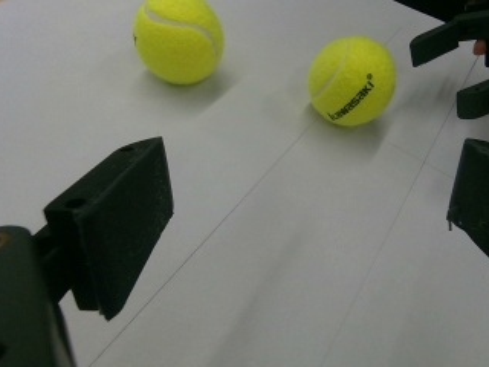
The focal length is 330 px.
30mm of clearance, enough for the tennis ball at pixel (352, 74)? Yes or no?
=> No
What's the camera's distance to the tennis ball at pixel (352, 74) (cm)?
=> 22.7cm
